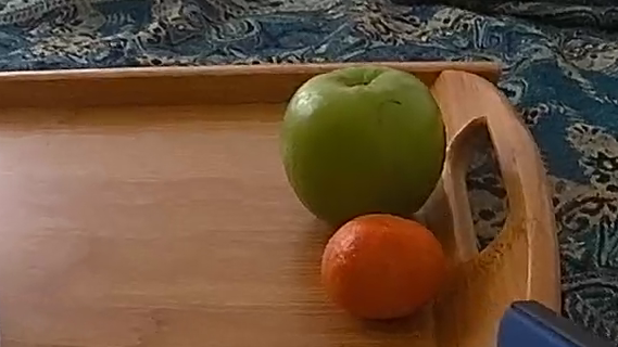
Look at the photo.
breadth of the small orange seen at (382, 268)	3.6 cm
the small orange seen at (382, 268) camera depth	22.3 cm
